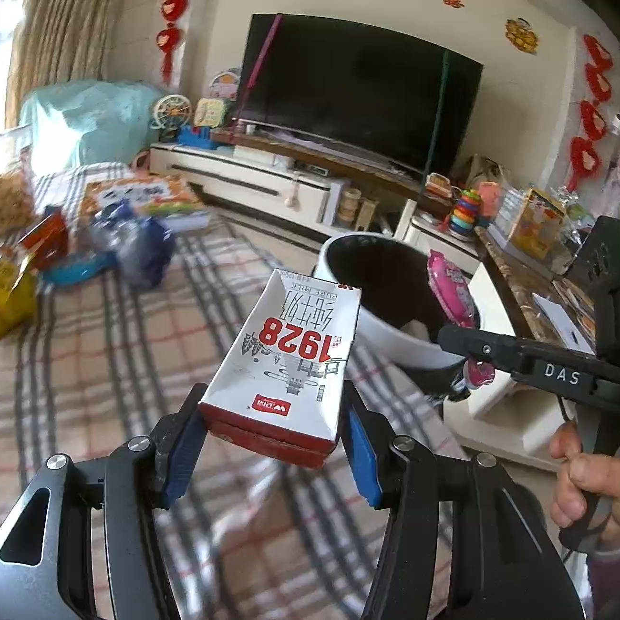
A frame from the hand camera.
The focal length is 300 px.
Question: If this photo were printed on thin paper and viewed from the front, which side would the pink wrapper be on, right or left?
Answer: right

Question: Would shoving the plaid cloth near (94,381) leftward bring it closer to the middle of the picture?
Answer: no

